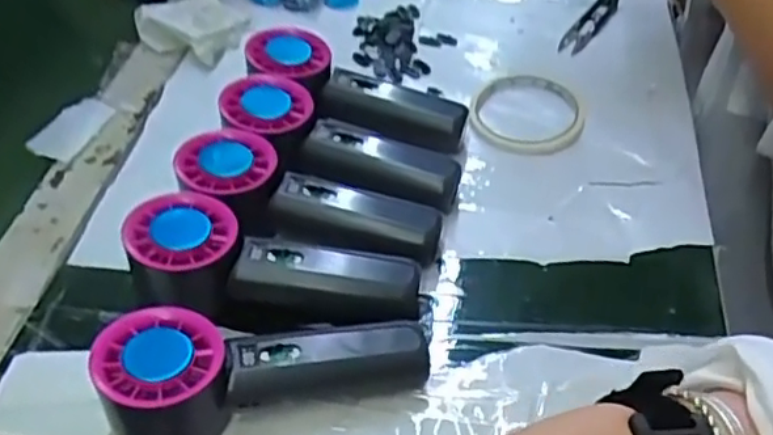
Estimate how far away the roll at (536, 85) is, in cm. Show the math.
Opposite edges: (470, 116), (584, 116)
Physical size ≈ 8.6 cm
Size in pixels = 584 - 470 = 114 px
Focal length ≈ 760 px
Depth = focal length · physical size / size in pixels = 760 · 8.6 / 114 = 57.3 cm
